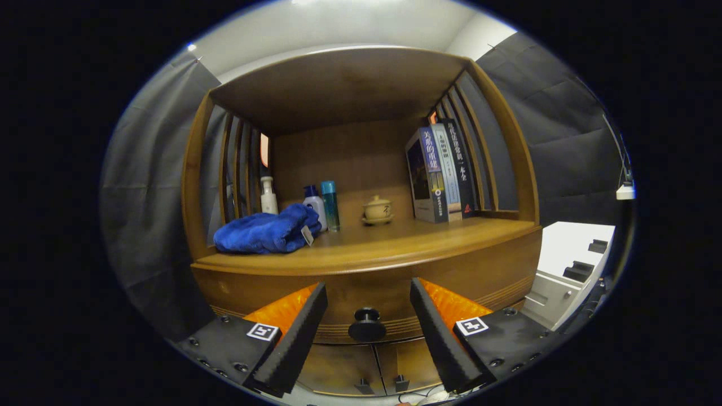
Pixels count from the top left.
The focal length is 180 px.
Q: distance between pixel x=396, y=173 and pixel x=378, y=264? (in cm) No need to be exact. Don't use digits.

forty-five centimetres

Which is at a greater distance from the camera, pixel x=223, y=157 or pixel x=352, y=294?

pixel x=223, y=157

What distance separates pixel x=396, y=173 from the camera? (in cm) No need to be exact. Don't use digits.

sixty centimetres

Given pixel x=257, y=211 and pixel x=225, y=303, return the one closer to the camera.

pixel x=225, y=303

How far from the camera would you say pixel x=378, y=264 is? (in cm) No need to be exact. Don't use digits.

twenty-one centimetres

